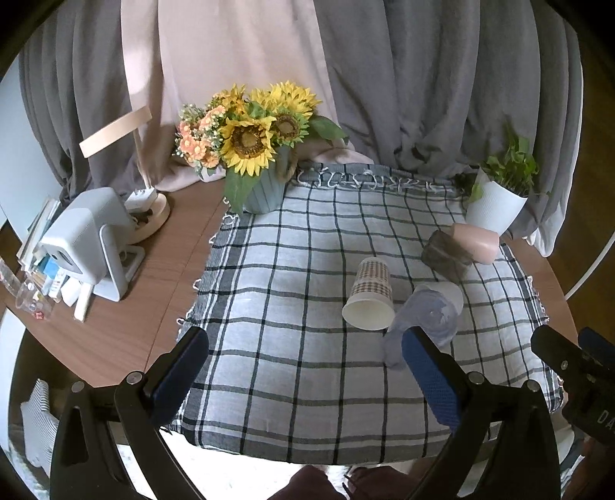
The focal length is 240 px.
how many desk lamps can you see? There is one desk lamp.
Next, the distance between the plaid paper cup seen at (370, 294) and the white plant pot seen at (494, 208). Approximately 38.5 centimeters.
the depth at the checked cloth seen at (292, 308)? Approximately 35.9 centimeters.
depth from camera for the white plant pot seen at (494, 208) Approximately 39.1 centimeters.
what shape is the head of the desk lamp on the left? It's a long, flat bar.
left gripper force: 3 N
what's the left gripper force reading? The left gripper force is 3 N.
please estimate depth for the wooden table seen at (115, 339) Approximately 31.0 centimeters.
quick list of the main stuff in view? sunflowers, desk lamp, checked cloth, cups, potted plant, curtains, robot grippers
